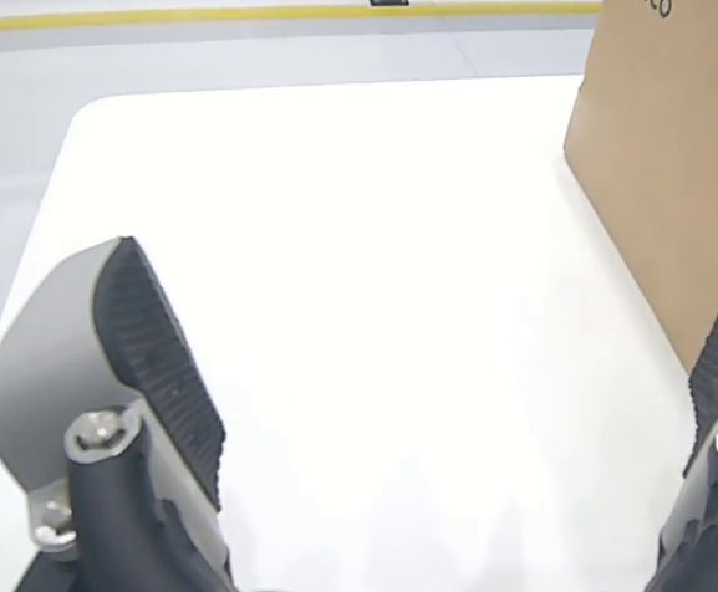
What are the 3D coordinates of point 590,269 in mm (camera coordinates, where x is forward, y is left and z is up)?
(342, -138, 16)

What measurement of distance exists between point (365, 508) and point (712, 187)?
0.206 meters

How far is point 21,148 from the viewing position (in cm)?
151.7

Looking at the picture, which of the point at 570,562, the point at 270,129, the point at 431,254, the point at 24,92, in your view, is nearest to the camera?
the point at 570,562

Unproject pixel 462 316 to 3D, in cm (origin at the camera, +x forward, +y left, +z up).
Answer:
(32.1, -5.7, -1.1)

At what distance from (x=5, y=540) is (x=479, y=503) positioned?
19.0cm

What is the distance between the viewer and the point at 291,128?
1.444 feet

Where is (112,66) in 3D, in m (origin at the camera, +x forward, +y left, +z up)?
(1.741, 0.708, 0.662)

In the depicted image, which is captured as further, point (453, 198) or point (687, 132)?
point (453, 198)

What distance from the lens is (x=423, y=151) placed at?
423 mm

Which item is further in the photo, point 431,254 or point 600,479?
point 431,254

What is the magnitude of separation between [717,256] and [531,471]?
12.8 cm

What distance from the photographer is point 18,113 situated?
5.290 ft

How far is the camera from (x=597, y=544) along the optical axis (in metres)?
0.239

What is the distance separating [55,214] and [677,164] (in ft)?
1.169

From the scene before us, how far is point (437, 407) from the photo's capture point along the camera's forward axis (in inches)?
11.19

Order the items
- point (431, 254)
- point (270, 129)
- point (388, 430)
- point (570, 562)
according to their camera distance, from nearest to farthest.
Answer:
point (570, 562) < point (388, 430) < point (431, 254) < point (270, 129)

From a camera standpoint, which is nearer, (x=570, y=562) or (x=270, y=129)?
(x=570, y=562)

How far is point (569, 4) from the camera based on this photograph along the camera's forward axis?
2.084 m

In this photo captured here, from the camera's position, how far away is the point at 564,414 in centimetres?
27.9

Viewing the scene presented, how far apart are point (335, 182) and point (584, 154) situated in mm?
167

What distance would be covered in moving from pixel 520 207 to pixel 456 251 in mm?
62

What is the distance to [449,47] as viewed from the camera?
6.209 ft
